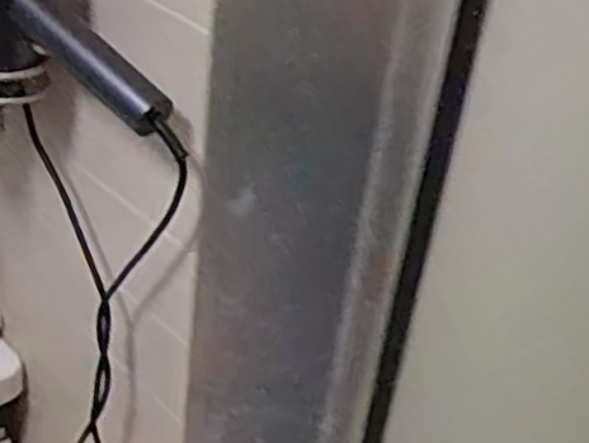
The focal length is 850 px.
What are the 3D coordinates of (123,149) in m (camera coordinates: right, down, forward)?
(-0.156, -0.067, 0.794)

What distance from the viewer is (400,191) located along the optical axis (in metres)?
0.260

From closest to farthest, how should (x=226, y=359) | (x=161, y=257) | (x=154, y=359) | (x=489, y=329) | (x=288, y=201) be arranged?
(x=288, y=201)
(x=226, y=359)
(x=489, y=329)
(x=161, y=257)
(x=154, y=359)

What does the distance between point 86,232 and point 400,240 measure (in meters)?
0.661

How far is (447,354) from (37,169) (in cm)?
51.3

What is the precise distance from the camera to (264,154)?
0.270 meters

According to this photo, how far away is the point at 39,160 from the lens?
33.68 inches

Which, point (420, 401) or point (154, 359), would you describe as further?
point (154, 359)

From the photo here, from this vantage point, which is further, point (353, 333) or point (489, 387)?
point (489, 387)

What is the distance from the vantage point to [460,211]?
1.485 ft

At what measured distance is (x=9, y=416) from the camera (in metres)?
1.120

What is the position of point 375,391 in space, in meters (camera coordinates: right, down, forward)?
(0.030, 0.062, 0.314)

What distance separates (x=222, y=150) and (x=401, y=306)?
0.080 metres

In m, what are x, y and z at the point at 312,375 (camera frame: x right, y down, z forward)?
(0.007, 0.056, 0.311)

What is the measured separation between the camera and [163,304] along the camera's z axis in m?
0.849

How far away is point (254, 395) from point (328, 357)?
0.041 m

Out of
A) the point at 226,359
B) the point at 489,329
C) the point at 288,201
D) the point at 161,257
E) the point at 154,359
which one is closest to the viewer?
the point at 288,201

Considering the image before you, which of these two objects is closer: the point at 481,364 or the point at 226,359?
the point at 226,359

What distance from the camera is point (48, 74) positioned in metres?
0.743

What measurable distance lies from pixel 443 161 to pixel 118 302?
648mm

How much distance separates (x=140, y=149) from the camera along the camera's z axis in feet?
2.578

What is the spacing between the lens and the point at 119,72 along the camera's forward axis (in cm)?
66.9

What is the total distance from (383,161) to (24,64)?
1.829 ft
